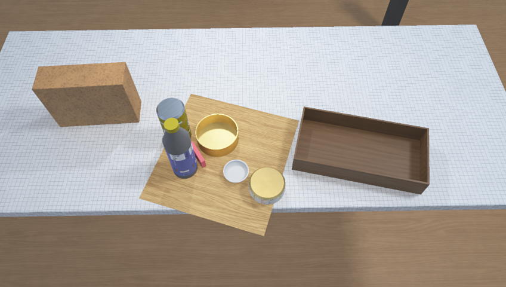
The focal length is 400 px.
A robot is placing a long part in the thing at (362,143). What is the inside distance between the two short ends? around 30.0cm
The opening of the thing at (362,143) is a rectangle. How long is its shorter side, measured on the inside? around 14.6cm
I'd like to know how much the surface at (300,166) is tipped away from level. around 90°
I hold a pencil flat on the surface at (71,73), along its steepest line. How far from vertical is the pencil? around 90°
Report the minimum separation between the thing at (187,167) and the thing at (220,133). around 3.0cm
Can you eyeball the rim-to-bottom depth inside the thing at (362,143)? around 5.0cm
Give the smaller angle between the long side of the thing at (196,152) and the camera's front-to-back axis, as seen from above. around 31°
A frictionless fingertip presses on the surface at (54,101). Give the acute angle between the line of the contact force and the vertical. around 90°
